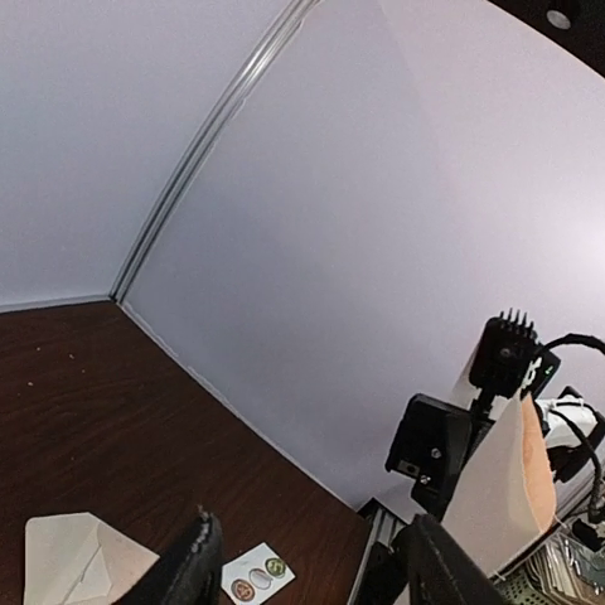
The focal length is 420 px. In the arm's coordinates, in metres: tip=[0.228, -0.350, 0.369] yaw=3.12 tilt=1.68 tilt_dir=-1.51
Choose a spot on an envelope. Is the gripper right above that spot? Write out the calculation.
Envelope: at (82, 561)
Spot straight below the gripper: below the picture
Gap right in the picture: about -0.055 m
Gap up in the picture: about 0.185 m
Picture right, in the arm's axes = (cos(yaw), sin(yaw)) = (cos(3.12), sin(3.12)) = (-1.000, 0.022)
Picture up, in the arm's axes = (-sin(yaw), cos(yaw)) = (-0.022, -1.000)
Move = gap right * picture right + gap up * picture up = -0.055 * (-1.000, 0.022) + 0.185 * (-0.022, -1.000) = (0.051, -0.186) m
New position = tip + move = (0.228, -0.350) + (0.051, -0.186) = (0.279, -0.536) m
Length of the move = sqrt(0.051^2 + (-0.186)^2) = 0.193 m
Lined up (within 0.02 m)? 0.193 >= 0.02, so no
